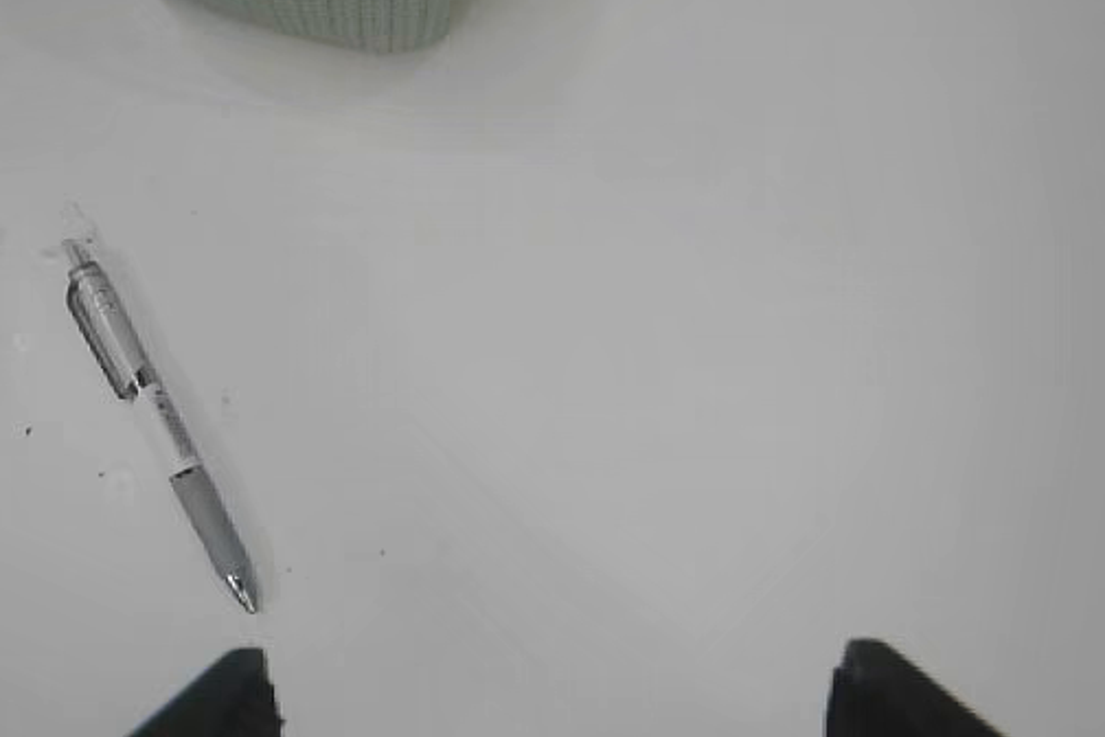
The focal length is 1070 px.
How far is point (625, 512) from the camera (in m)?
0.411
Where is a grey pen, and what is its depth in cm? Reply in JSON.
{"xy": [95, 303], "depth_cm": 38.7}
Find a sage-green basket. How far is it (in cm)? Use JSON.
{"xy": [362, 7], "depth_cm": 37.3}
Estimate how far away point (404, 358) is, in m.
0.408
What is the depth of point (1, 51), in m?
0.403
